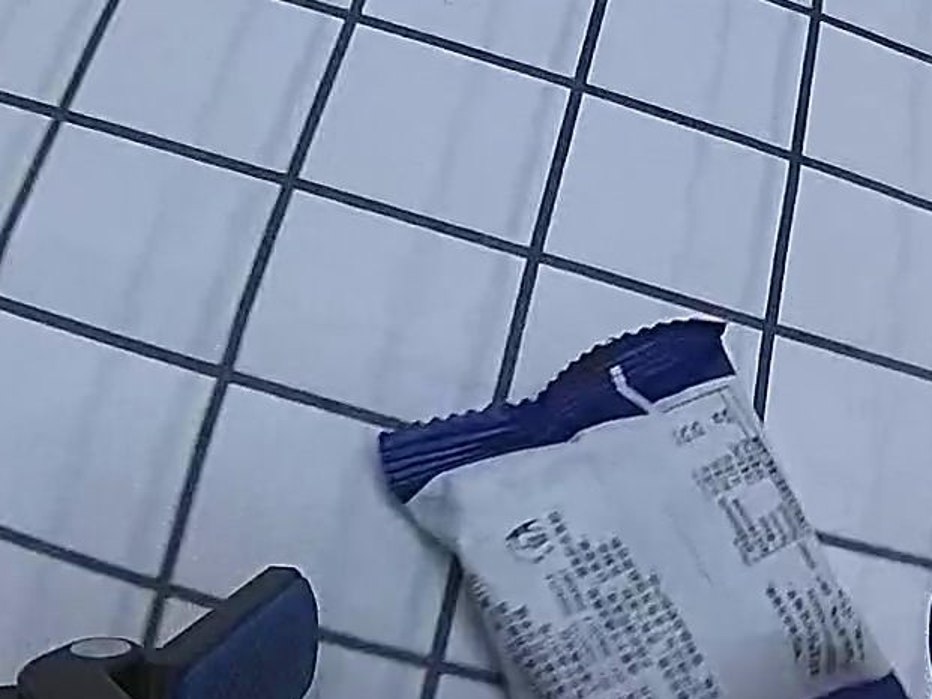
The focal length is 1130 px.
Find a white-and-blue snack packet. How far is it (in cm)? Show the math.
Location: (682, 645)
Opposite edges: (498, 654), (796, 501)
Size in the image = sqrt((796 - 498)^2 + (654 - 501)^2) = 335 px
Actual size: about 5.7 cm
Distance = focal length * actual size / size in the image = 1130 * 5.7 / 335 = 19.2 cm
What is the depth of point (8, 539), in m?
0.168
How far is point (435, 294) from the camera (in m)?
0.203
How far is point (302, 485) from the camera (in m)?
0.185
